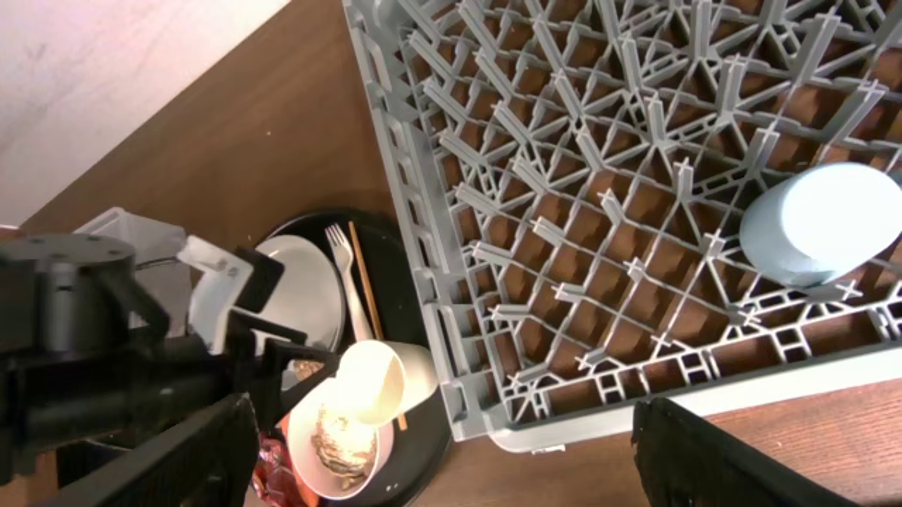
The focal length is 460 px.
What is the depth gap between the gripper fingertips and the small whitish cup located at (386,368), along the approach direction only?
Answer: 0.268 m
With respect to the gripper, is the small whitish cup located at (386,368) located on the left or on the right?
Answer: left
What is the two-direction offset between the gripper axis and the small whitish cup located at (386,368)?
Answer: left by 0.057 m, down by 0.202 m
